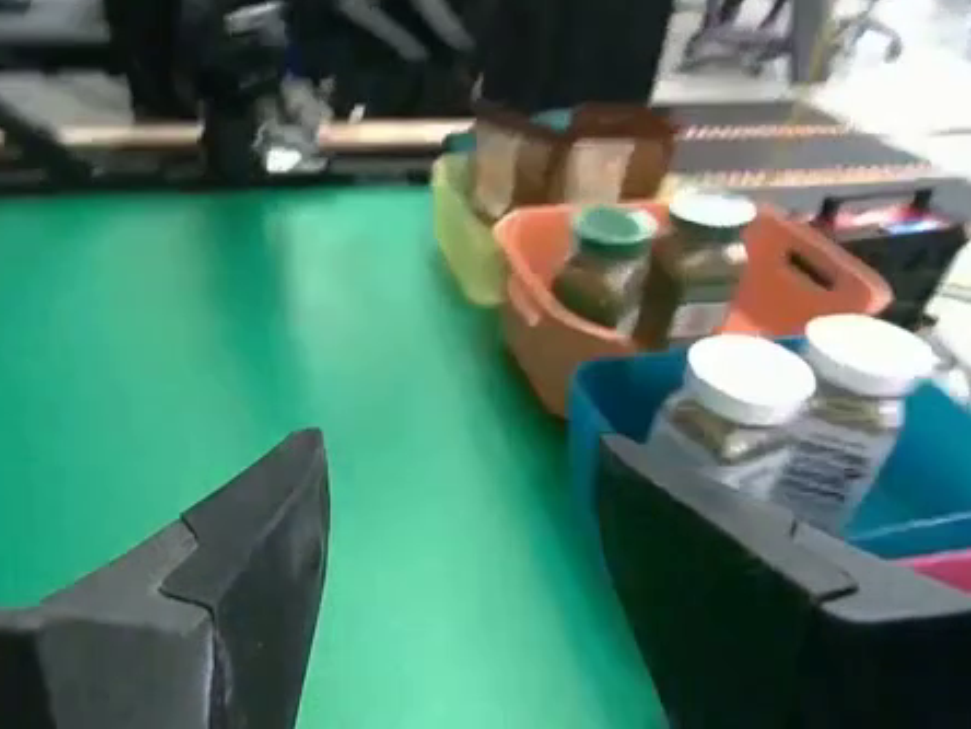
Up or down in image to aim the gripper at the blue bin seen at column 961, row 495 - Down.
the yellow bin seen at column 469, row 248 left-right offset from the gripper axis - 3.9 cm right.
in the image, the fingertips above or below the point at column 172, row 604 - Above.
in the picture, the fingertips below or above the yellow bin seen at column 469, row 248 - Below.
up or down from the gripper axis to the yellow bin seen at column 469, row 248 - Down.
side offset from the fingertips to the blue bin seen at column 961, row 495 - 26.3 cm right.
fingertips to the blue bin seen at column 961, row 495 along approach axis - 19.7 cm.
